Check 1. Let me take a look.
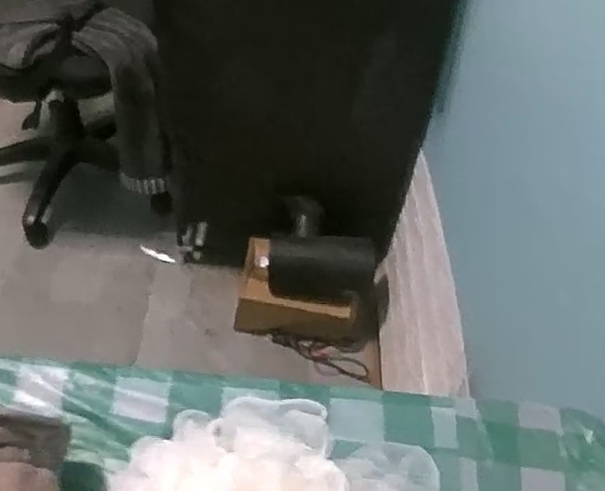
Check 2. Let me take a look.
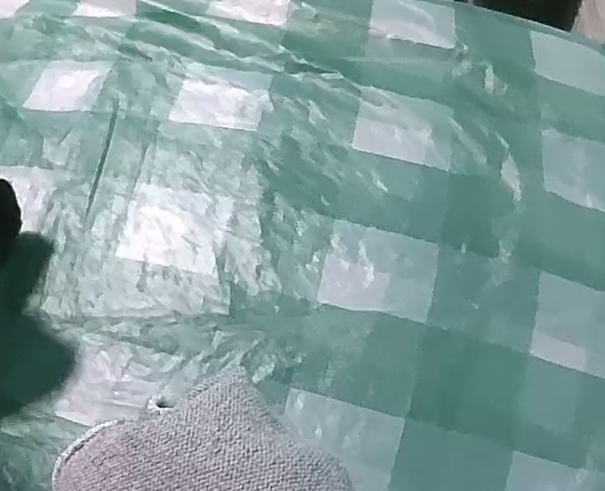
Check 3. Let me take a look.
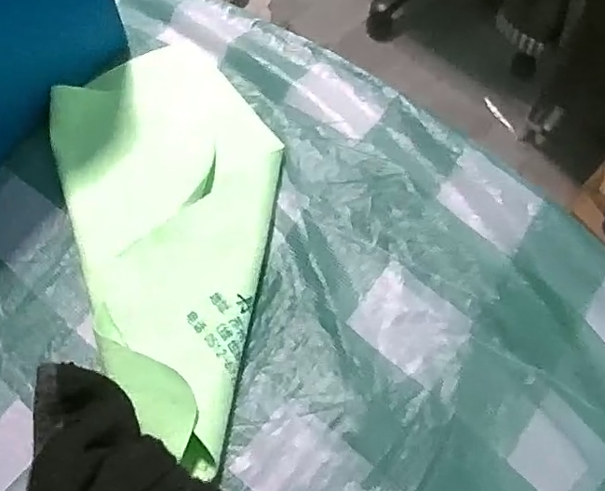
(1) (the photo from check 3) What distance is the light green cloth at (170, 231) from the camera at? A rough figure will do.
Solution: The photo places the light green cloth at (170, 231) at a depth of 8 inches.
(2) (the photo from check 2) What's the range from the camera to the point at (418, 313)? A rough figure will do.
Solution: The camera's distance to the point at (418, 313) comes out to 7 inches.
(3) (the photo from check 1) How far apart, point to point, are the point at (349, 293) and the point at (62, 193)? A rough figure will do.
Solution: The straight-line distance between the point at (349, 293) and the point at (62, 193) is 33 inches.
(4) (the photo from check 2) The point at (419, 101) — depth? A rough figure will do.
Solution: The distance from the camera to the point at (419, 101) is 9 inches.
